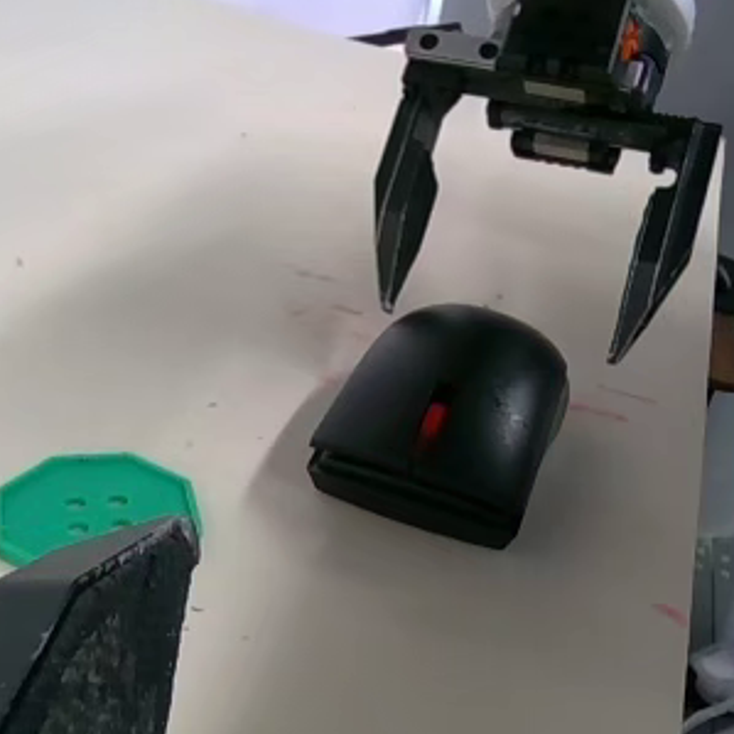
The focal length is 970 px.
Query: Which side of the green disc is the mouse on, left or right?
Result: Right.
Query: Dragging a cursor across the photo from the left edge to the right edge, which would it pass first, the green disc or the mouse?
Result: The green disc.
